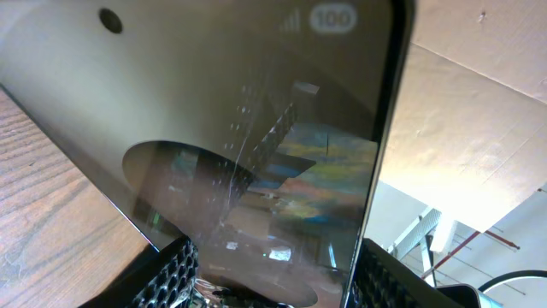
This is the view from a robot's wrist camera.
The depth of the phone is 0.07 metres.
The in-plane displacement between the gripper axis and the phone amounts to 0.01 metres left and 0.04 metres up.
